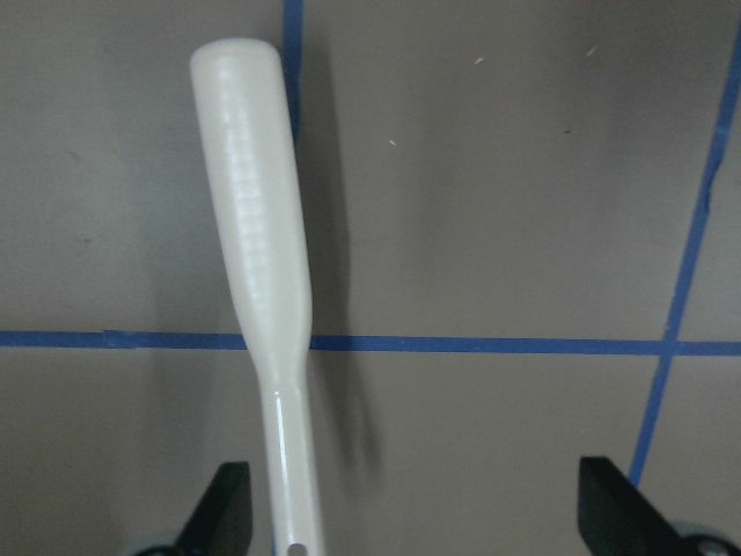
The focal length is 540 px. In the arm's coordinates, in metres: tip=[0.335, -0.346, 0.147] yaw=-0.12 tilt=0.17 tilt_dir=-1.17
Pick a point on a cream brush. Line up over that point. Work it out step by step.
Cream brush: pixel (256, 232)
Going straight down, the gripper lands at: (370, 312)
Offset right in the image ≈ -0.056 m
Offset up in the image ≈ 0.060 m
Image right, in the arm's axes = (cos(yaw), sin(yaw)) = (cos(-0.12), sin(-0.12)) = (0.993, -0.120)
Image up, in the arm's axes = (-sin(yaw), cos(yaw)) = (0.120, 0.993)
Move = offset right × image right + offset up × image up = -0.056 × (0.993, -0.120) + 0.060 × (0.120, 0.993) = (-0.048, 0.066) m
Target = tip + move = (0.335, -0.346) + (-0.048, 0.066) = (0.287, -0.280) m
Distance to move = √((-0.048)² + 0.066²) = 0.082 m
Already lined up (within 0.02 m)? 0.082 ≥ 0.02, so no
